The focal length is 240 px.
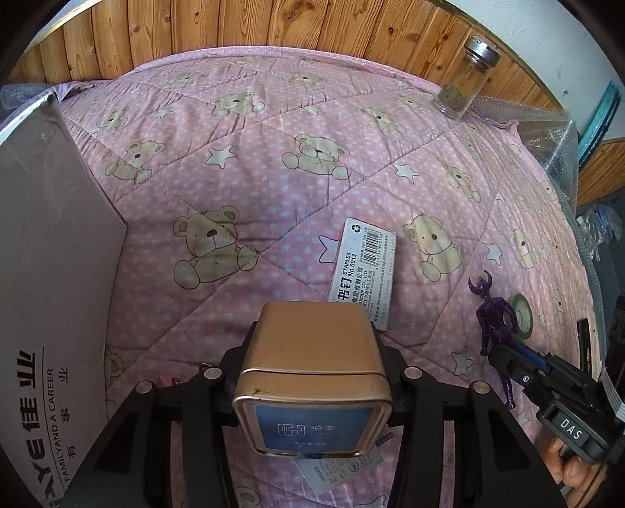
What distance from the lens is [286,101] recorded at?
236mm

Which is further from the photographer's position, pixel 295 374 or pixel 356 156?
pixel 356 156

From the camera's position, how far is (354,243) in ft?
0.49

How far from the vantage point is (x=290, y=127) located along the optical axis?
213 mm

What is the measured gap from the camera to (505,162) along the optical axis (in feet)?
1.06

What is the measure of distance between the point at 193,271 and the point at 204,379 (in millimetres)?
86

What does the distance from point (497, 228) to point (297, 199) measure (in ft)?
0.77

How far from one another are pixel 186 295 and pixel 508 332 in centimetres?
23.6

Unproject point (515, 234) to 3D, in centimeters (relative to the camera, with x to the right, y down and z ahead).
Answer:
(26.4, -4.0, 22.7)

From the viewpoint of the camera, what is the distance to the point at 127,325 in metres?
0.11

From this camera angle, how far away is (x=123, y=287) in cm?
12.3

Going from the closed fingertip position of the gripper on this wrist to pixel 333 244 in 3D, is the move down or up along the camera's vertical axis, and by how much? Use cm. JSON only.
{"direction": "up", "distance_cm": 4.9}

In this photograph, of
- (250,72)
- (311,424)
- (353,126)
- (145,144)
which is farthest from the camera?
(250,72)

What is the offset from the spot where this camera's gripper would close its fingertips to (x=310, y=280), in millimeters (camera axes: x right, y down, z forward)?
(-1, -25, 20)

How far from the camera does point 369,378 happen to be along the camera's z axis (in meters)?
0.06

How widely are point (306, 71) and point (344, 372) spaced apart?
0.41 meters

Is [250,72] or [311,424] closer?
[311,424]

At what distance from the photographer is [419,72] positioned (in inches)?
13.58

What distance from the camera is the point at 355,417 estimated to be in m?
0.06

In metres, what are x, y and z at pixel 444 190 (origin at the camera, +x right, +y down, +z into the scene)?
(0.141, -0.079, 0.220)

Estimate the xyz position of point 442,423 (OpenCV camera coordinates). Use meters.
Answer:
(0.038, 0.046, 0.051)

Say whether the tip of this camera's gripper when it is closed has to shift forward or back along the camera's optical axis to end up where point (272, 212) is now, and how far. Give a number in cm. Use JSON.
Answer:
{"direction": "forward", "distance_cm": 3.6}

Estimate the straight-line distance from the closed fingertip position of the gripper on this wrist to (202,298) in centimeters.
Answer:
6.7

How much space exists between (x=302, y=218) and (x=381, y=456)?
0.16 m

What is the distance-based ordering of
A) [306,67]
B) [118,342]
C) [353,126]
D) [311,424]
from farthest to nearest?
[306,67], [353,126], [118,342], [311,424]

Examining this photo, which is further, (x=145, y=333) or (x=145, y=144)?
(x=145, y=144)

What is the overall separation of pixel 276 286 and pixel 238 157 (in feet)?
0.39
